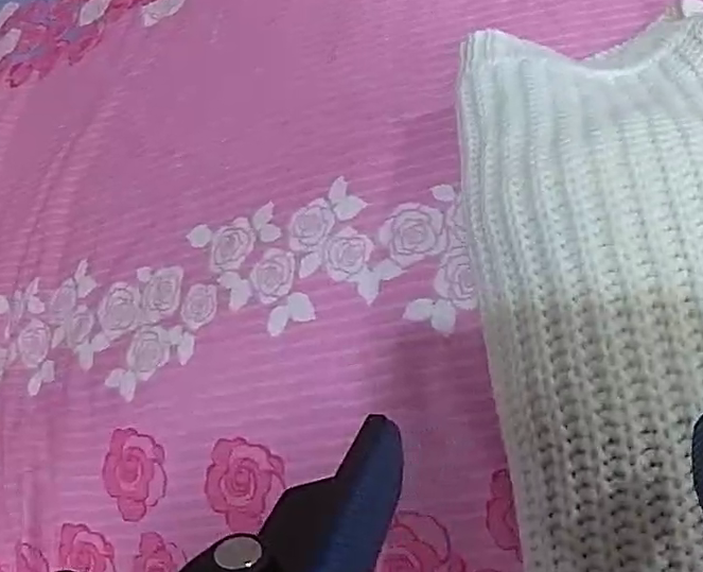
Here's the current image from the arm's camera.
Query: ok so point 15,487 and point 404,363, which one is further away from the camera in this shot
[1] point 404,363 [2] point 15,487
Result: [2]
Query: What is the distance between point 15,487 and point 447,438, measured point to point?
[1] 222 mm [2] 151 mm [3] 102 mm
Result: [1]
Query: What's the camera's distance to point 209,434?
[1] 256 mm [2] 50 mm [3] 86 mm [4] 149 mm
Result: [1]
Query: Let me check the distance from point 394,53 to point 209,434.
[1] 189 mm [2] 91 mm
Result: [1]
Query: For this photo, is point 410,82 or point 570,255 closer to the camera?
[1] point 410,82 [2] point 570,255
Result: [2]
